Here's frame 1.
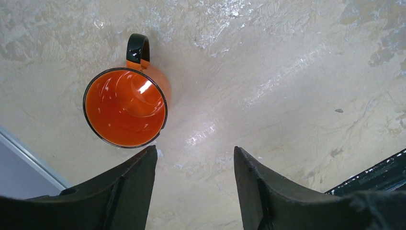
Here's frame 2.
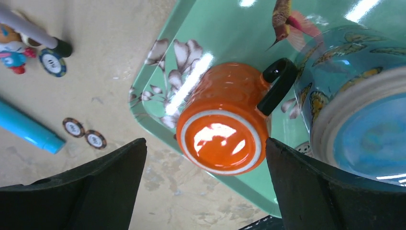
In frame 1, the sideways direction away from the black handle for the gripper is right.
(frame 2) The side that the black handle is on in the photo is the right.
